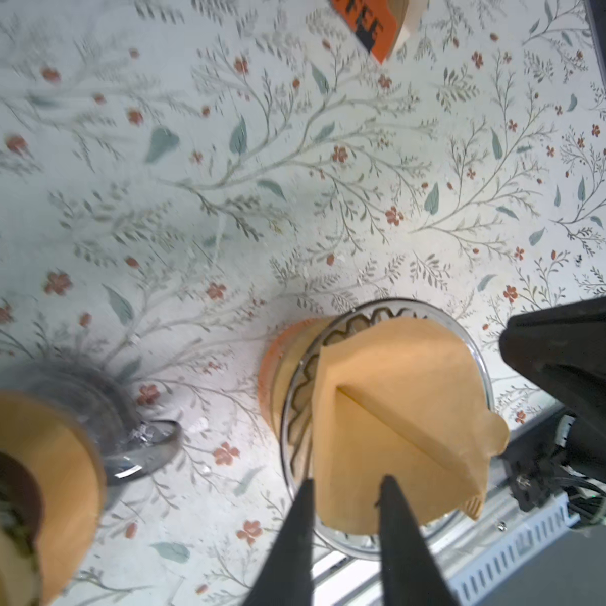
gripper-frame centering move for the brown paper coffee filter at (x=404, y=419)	right 3.4cm / down 5.0cm
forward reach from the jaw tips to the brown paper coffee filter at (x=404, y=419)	7.9cm
